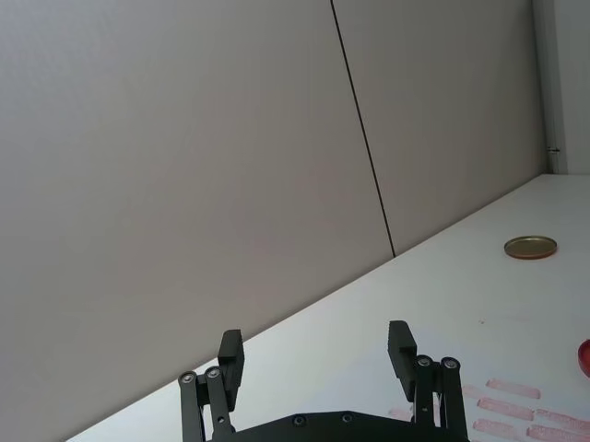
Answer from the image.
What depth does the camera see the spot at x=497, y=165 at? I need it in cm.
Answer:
73.8 cm
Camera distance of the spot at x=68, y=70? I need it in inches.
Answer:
15.4 in
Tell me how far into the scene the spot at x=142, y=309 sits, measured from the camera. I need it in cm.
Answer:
46.2 cm
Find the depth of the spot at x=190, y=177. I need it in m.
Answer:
0.466 m
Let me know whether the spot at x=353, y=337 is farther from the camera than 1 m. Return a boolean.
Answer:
false
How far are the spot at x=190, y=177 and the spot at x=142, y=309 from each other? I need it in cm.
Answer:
18.1 cm
